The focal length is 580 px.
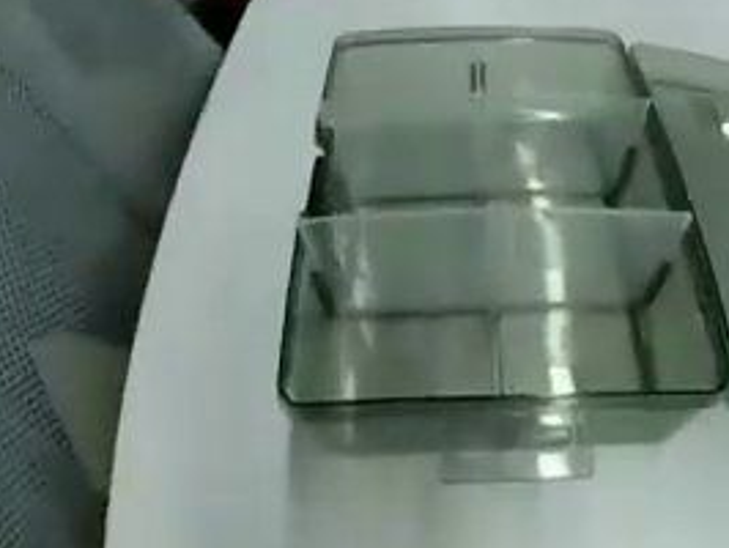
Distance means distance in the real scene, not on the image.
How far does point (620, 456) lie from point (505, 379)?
44mm

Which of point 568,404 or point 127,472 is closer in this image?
point 568,404

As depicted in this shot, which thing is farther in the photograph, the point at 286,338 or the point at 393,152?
the point at 393,152

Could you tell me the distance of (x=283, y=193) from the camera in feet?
0.797

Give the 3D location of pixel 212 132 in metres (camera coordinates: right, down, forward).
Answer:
(-0.076, -0.071, 0.277)

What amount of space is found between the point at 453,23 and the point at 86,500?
0.957 feet

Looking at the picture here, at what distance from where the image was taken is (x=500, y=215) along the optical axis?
0.153 meters

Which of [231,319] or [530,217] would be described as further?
[231,319]

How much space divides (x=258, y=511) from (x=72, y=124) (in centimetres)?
19.7

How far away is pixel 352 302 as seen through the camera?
195mm

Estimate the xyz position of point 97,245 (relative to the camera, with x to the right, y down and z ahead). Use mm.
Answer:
(-123, -18, 248)

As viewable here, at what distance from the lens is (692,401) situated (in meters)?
0.121

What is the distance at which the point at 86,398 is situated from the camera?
0.696 feet

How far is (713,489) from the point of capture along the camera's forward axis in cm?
14.6

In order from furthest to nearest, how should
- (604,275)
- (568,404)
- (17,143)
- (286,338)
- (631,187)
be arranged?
(17,143), (631,187), (604,275), (286,338), (568,404)

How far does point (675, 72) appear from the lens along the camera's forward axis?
21.2 cm

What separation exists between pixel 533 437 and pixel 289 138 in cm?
18.5

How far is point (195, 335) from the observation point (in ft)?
0.686

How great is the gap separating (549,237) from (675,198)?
0.047m

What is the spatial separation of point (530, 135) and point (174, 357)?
0.150m

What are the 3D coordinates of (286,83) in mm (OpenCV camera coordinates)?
(-43, -100, 290)

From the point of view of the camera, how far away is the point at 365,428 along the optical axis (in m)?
0.177

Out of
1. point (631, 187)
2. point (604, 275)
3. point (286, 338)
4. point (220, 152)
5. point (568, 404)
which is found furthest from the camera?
point (220, 152)
